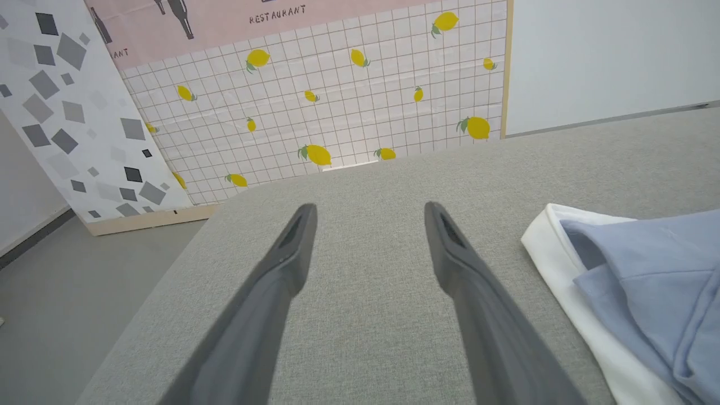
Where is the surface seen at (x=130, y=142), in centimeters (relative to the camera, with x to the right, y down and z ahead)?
(-83.4, -18.2, 97.1)

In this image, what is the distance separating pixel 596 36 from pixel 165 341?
1.492 m

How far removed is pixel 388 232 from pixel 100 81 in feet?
3.676

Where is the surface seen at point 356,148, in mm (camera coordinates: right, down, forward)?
(-13, -162, 1004)

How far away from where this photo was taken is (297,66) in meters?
0.861

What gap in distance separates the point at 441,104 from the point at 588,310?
0.829 m

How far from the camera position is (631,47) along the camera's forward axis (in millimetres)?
1007

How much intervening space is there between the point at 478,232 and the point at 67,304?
1334mm

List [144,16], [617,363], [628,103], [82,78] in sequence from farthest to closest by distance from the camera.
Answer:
1. [628,103]
2. [82,78]
3. [144,16]
4. [617,363]

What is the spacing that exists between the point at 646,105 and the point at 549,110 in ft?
1.445

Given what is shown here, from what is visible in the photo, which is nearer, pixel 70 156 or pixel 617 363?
pixel 617 363

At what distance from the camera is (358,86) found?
2.940ft

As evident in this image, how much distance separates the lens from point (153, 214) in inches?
44.87

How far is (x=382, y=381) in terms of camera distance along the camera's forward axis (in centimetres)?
19.7

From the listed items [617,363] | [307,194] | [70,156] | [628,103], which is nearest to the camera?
[617,363]

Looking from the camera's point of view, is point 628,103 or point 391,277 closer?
point 391,277

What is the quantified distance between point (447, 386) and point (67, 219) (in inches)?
82.28

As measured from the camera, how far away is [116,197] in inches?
43.00

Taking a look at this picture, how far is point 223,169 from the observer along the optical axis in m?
1.035

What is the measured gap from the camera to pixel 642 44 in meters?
1.000

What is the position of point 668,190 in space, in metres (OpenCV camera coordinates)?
(0.341, -0.002, 0.288)

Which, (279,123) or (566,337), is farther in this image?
(279,123)

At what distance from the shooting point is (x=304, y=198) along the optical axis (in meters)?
0.431
